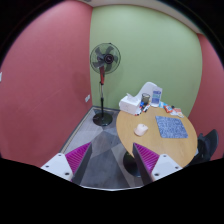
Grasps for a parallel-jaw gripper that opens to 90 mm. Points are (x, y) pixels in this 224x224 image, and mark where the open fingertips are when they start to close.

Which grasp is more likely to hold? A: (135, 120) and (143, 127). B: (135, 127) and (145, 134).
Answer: B

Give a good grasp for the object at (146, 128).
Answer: [[135, 127], [145, 134]]

